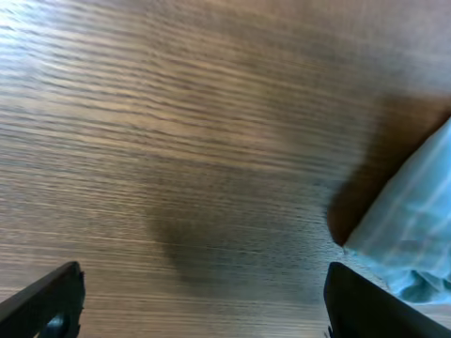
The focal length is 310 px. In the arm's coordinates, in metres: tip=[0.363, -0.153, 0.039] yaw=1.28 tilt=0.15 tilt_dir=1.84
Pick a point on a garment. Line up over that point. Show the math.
Garment: at (428, 238)
Going straight down, the gripper lands at: (191, 201)
Offset right in the picture ≈ 0.112 m
Offset up in the picture ≈ -0.015 m
Picture right, in the arm's axes = (cos(yaw), sin(yaw)) = (cos(1.28), sin(1.28)) = (0.287, 0.958)
Picture up, in the arm's axes = (-sin(yaw), cos(yaw)) = (-0.958, 0.287)
Move = offset right × picture right + offset up × picture up = 0.112 × (0.287, 0.958) + (-0.015) × (-0.958, 0.287) = (0.047, 0.103) m
Target = tip + move = (0.363, -0.153) + (0.047, 0.103) = (0.410, -0.050) m
Distance to move = √(0.047² + 0.103²) = 0.113 m
Lined up before moving (within 0.02 m)? 0.113 ≥ 0.02, so no
